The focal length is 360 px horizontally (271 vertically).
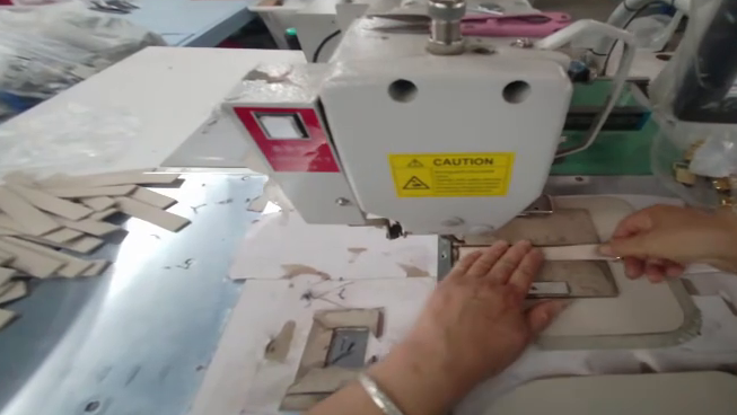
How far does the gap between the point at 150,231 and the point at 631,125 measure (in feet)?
2.04

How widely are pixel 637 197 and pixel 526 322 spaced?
0.853 feet

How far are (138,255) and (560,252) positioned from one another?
1.392 ft

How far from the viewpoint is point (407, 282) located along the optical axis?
0.34m

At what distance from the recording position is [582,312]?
281 millimetres

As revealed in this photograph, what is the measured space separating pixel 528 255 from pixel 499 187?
171mm

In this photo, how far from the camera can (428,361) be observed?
23.1cm

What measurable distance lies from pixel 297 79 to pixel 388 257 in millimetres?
243

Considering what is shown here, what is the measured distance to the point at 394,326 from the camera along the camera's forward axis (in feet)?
1.02

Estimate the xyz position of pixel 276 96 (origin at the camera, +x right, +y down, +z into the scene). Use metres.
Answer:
(-0.038, -0.065, 0.170)

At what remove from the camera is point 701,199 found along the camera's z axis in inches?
13.60

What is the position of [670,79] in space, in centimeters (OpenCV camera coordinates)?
(24.2, -13.8, 23.8)

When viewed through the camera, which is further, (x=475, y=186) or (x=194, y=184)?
(x=194, y=184)

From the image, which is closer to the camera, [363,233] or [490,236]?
[490,236]

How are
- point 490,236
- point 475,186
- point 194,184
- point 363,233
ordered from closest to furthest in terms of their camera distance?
1. point 475,186
2. point 490,236
3. point 363,233
4. point 194,184

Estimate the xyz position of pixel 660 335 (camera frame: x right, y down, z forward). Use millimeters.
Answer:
(238, 142, 256)

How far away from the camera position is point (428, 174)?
187mm

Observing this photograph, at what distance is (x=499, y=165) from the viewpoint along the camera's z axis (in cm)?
17.2

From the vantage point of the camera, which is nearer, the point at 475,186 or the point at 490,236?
the point at 475,186

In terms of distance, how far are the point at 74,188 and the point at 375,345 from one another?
0.46 metres

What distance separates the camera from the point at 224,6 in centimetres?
148.0

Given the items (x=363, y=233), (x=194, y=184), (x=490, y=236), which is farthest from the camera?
(x=194, y=184)

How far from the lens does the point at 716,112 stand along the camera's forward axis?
0.23 metres
